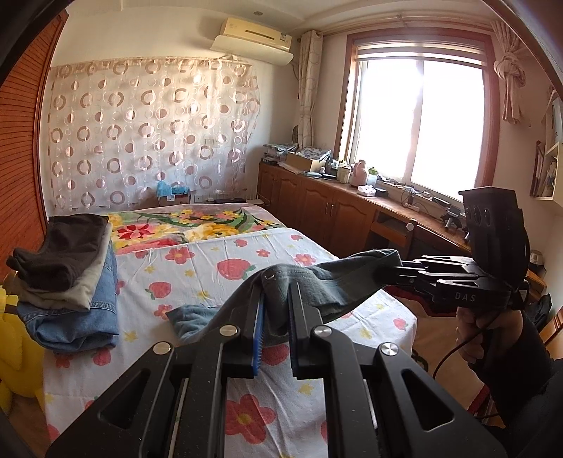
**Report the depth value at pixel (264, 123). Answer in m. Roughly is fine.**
2.1 m or so.

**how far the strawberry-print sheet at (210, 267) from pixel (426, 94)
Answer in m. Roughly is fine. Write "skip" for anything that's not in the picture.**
I'd say 1.9 m.

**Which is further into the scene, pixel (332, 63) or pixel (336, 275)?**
Probably pixel (332, 63).

